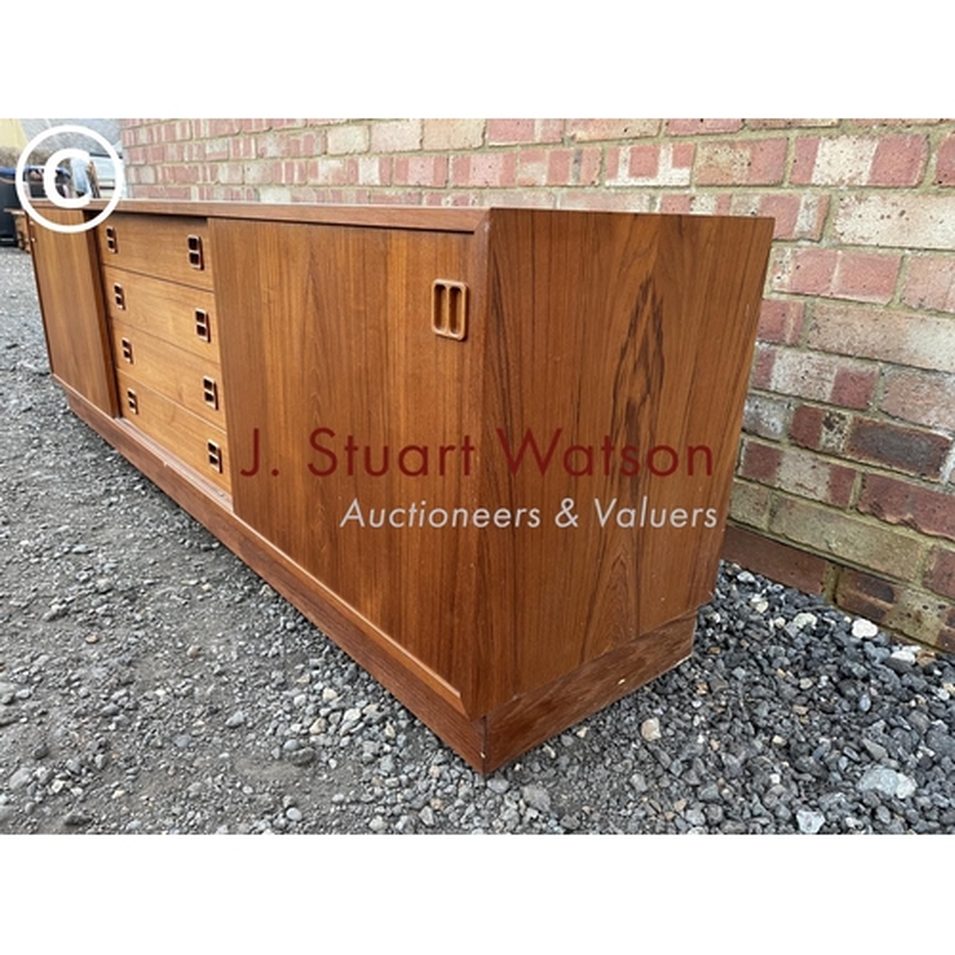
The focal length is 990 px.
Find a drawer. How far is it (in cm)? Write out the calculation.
Location: (176, 430)
Endpoints: (117, 381), (230, 478)
Apparent size = sqrt((230 - 117)^2 + (478 - 381)^2) = 149 px
Real size: about 34.3 cm
Depth = focal length * real size / apparent size = 990 * 34.3 / 149 = 227.9 cm
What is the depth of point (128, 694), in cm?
171.2
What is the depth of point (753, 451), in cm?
203.4
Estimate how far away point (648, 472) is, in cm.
156.1
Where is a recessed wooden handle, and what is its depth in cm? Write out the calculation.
Location: (449, 308)
Endpoints: (445, 279), (457, 340)
Apparent size = sqrt((457 - 445)^2 + (340 - 279)^2) = 62 px
Real size: about 8.3 cm
Depth = focal length * real size / apparent size = 990 * 8.3 / 62 = 132.5 cm
